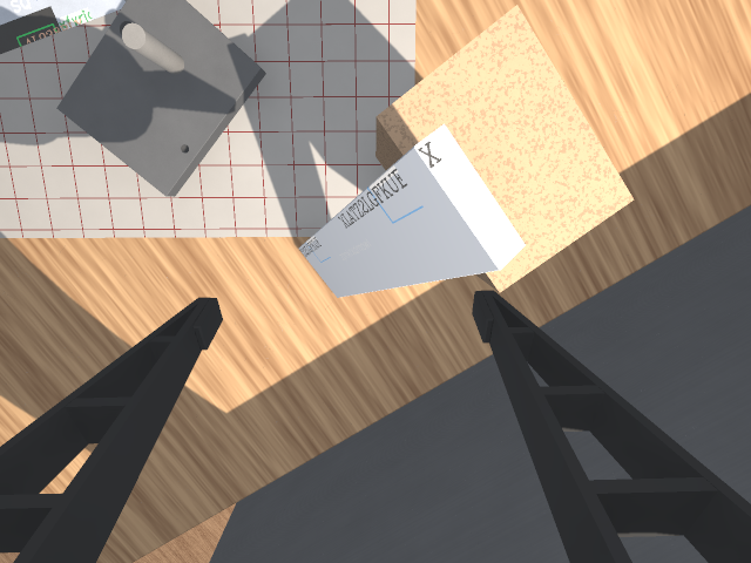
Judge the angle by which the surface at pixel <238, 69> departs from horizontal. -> 0°.
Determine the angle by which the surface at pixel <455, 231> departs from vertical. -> 27°.
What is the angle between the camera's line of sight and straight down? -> 12°.
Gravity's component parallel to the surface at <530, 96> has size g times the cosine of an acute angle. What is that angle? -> 90°.
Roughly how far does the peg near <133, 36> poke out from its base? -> 0.06 meters.
